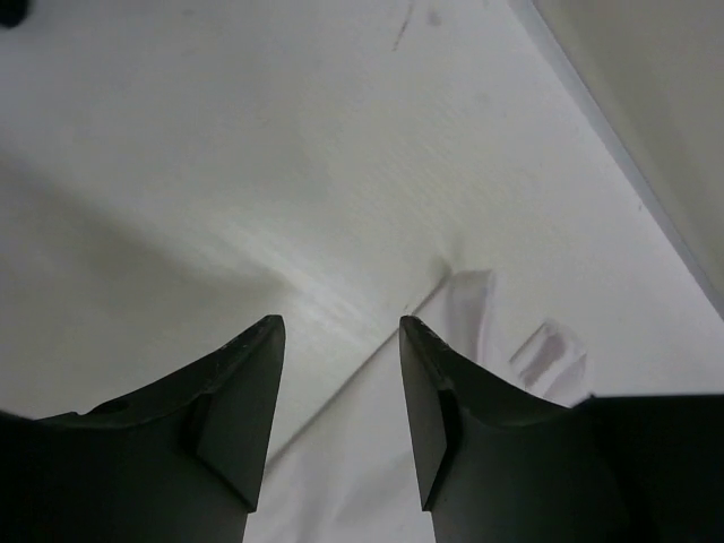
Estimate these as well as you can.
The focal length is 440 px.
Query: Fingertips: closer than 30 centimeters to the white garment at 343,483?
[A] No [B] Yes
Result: B
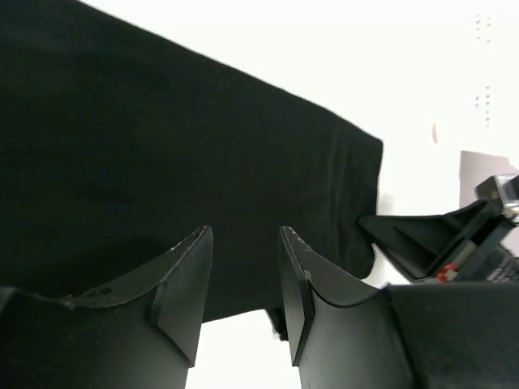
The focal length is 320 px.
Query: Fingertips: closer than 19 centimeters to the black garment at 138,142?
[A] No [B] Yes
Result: B
